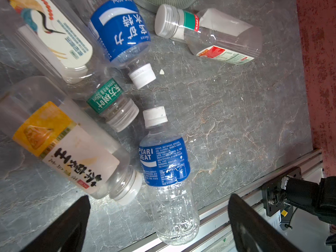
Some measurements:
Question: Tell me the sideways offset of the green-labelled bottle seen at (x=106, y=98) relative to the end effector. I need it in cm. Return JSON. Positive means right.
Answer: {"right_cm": -5.4}

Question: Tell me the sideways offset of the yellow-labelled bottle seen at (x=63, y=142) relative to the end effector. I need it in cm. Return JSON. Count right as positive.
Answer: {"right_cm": -8.2}

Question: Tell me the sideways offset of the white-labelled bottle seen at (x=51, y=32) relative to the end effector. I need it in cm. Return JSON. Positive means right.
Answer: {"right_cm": -9.2}

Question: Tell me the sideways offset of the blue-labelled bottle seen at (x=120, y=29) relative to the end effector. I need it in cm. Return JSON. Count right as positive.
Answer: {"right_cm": -3.9}

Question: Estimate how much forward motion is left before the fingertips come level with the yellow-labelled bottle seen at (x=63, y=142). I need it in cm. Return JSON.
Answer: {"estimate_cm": 4.8}

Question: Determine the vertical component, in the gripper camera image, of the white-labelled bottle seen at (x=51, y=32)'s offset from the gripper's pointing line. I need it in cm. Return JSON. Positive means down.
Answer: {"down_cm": -9.2}

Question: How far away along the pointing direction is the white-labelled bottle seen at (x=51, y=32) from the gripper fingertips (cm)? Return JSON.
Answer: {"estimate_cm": 8.8}

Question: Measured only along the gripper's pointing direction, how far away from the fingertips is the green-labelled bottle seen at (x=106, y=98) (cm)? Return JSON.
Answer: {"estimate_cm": 9.2}

